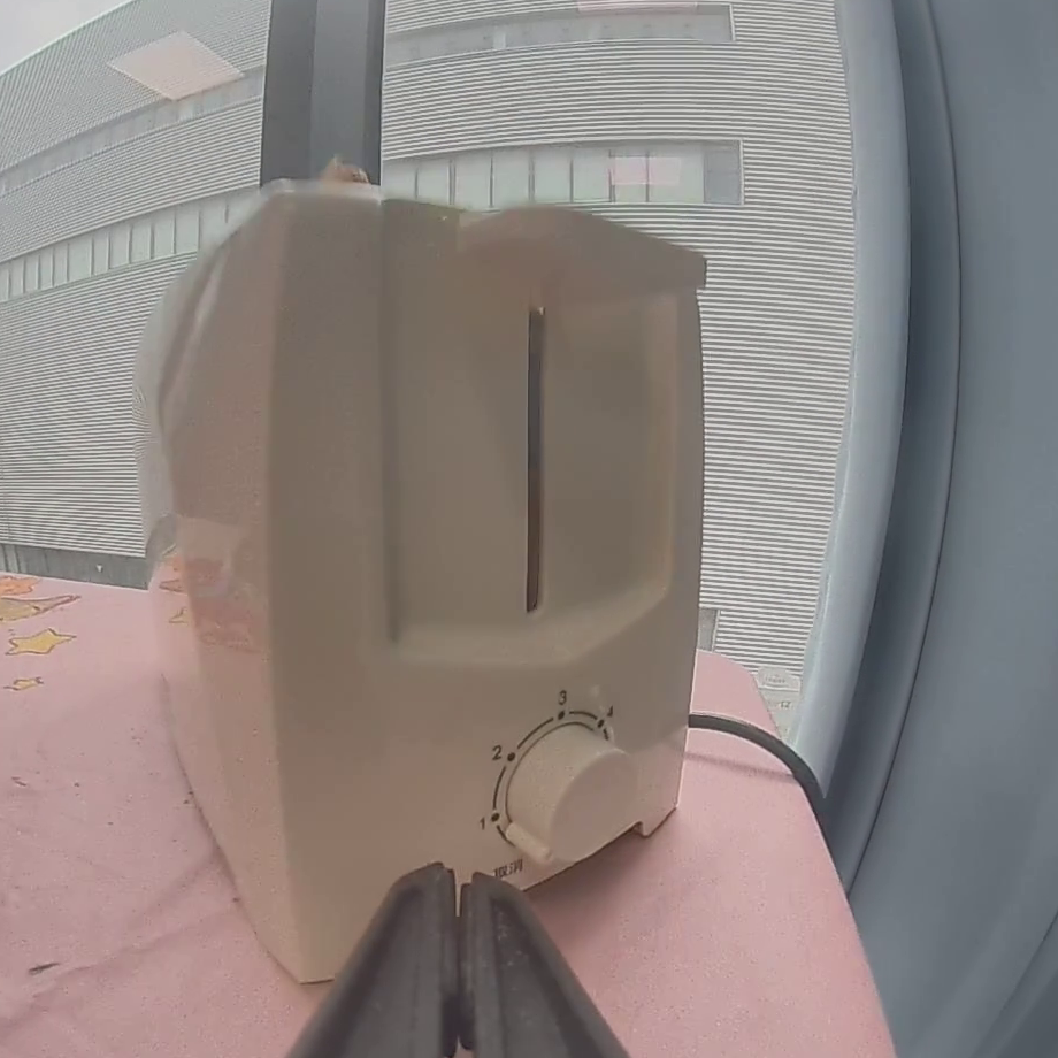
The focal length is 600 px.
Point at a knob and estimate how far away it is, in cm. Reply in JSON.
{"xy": [574, 796], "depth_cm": 12.4}
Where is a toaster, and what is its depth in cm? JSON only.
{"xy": [421, 428], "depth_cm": 10.0}
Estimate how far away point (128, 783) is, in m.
0.196
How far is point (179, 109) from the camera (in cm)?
71.7
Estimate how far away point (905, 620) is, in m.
0.417
